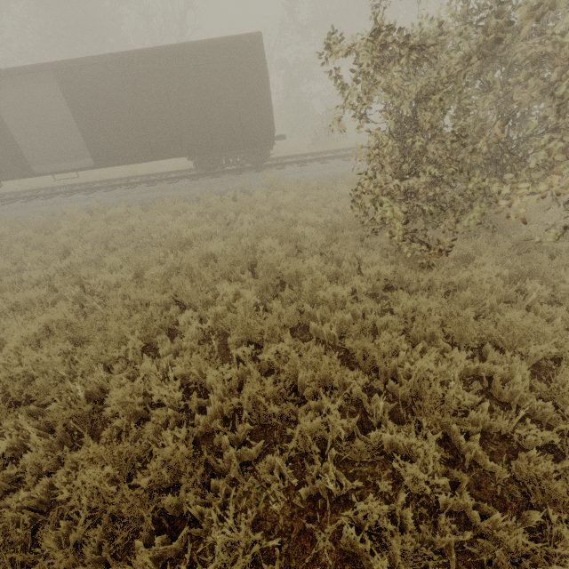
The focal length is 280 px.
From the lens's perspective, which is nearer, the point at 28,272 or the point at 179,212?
the point at 28,272

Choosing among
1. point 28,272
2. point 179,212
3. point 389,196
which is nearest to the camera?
point 389,196

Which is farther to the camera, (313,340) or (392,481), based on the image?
(313,340)

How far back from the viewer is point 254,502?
3068 millimetres

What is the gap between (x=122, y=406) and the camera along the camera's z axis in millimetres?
3934

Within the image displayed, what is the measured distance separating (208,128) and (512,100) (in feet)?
33.8

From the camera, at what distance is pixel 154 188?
43.7ft

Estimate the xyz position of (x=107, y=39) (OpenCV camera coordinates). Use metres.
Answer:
(-14.77, -20.39, 23.69)

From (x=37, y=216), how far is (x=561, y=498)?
1651 centimetres

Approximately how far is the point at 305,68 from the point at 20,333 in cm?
2737

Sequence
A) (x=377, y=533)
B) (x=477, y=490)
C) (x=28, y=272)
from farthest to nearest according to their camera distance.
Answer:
(x=28, y=272) → (x=477, y=490) → (x=377, y=533)

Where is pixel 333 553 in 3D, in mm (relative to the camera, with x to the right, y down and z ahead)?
(462, 2517, 2662)

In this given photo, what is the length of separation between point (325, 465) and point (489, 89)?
6781mm

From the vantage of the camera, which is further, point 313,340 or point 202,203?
point 202,203

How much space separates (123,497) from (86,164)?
15124 mm

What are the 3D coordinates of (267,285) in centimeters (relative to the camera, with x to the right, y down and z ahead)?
(-38, 3, 627)

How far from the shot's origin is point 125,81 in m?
10.9

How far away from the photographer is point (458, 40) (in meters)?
4.36

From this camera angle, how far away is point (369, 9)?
22.2 metres

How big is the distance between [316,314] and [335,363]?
1030 millimetres

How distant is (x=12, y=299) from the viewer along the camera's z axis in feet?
19.9

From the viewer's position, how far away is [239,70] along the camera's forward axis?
10836mm

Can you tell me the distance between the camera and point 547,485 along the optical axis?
8.46ft
